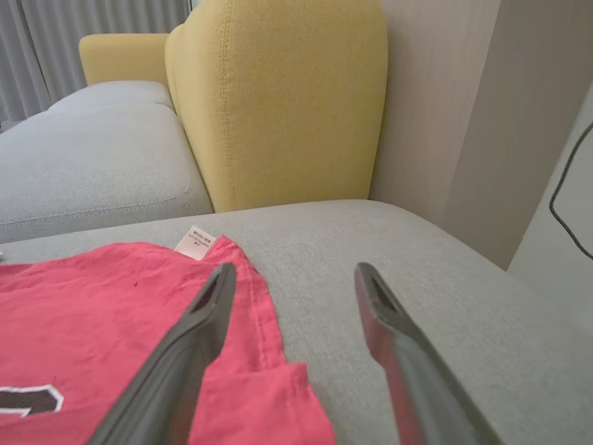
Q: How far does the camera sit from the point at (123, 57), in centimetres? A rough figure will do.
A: 228 cm
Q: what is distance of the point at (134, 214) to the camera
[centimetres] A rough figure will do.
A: 51 cm
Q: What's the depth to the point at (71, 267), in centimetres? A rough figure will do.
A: 26 cm
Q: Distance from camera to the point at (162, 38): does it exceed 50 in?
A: yes
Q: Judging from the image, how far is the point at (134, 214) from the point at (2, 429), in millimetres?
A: 418 mm
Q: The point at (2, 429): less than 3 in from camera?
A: no
